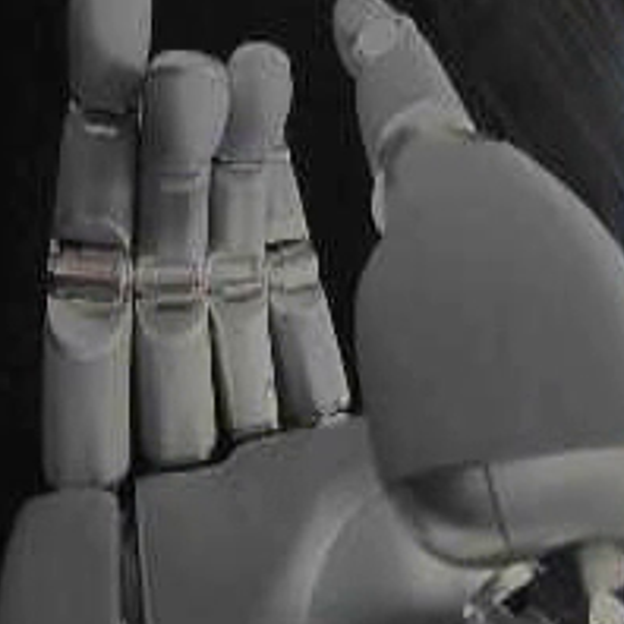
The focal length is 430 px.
pixel (612, 42) depth value	1.486 m
pixel (616, 111) depth value	1.399 m
pixel (512, 74) depth value	0.989 m
pixel (496, 83) depth value	0.942 m
pixel (471, 23) depth value	0.908 m
pixel (423, 4) depth value	0.821 m
pixel (534, 36) distance from lens	1.074 m
point-to-point distance pixel (616, 111)–pixel (512, 74)	0.848 m
